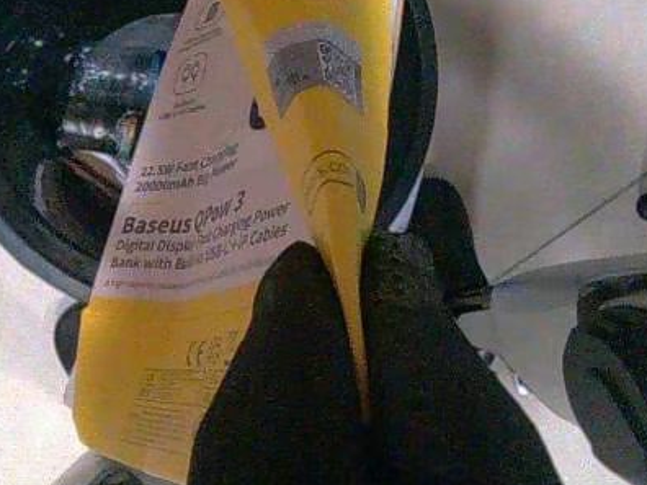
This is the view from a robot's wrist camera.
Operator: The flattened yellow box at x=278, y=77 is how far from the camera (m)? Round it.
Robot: 0.11 metres
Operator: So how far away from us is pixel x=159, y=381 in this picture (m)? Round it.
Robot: 0.15 metres
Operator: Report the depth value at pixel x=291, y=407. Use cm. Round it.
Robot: 6 centimetres
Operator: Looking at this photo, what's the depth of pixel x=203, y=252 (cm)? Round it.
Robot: 15 centimetres
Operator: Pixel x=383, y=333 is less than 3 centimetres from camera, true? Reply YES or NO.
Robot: NO
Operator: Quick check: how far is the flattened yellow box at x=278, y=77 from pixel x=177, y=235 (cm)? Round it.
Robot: 6 centimetres
